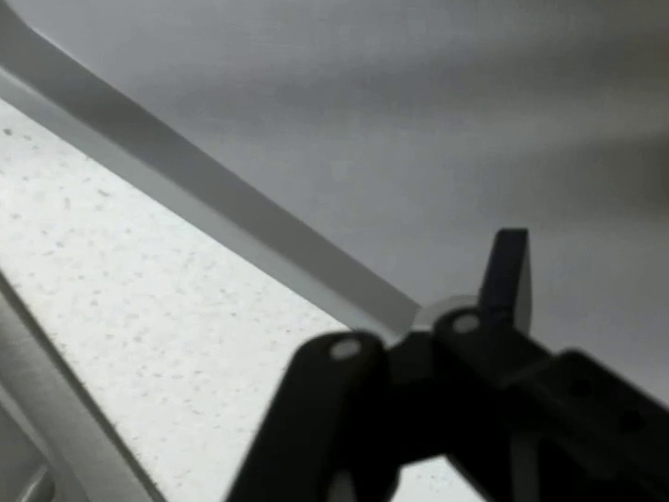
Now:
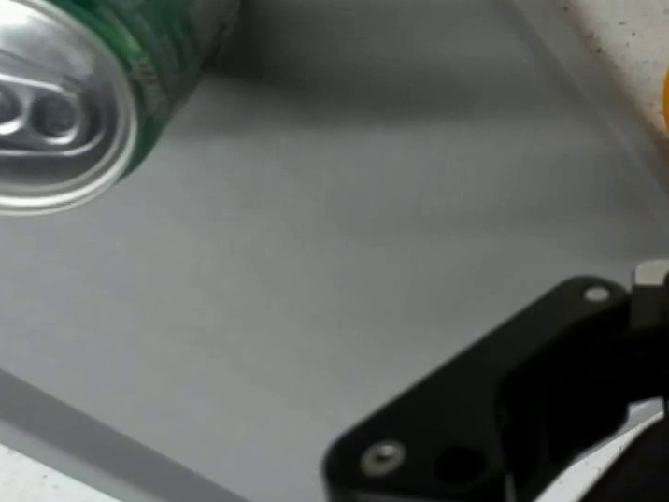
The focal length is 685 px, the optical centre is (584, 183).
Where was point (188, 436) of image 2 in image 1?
hidden
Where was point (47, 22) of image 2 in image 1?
out of view
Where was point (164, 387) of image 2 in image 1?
hidden
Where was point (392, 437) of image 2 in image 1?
on the gripper
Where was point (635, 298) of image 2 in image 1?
on the gripper
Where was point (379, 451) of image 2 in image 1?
on the gripper
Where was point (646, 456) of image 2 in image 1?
on the gripper
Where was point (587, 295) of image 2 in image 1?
on the gripper
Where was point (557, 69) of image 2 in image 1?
out of view
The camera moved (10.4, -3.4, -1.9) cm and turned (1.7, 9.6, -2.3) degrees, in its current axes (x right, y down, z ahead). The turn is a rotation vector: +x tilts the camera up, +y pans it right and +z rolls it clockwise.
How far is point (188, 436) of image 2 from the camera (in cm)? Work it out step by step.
Same point in image 1: hidden, so can't triangulate
Depth by eye ≈ 32.6 cm
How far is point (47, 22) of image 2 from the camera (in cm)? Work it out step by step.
Same point in image 1: out of view, so can't triangulate
Depth by eye ≈ 13.9 cm
